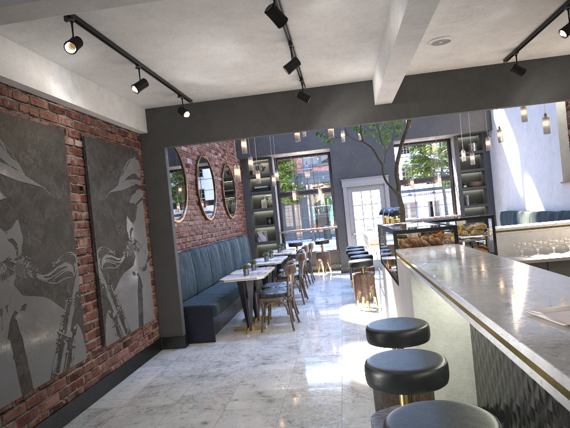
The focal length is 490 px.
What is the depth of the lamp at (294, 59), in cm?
423.4
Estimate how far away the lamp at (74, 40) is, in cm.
329.4
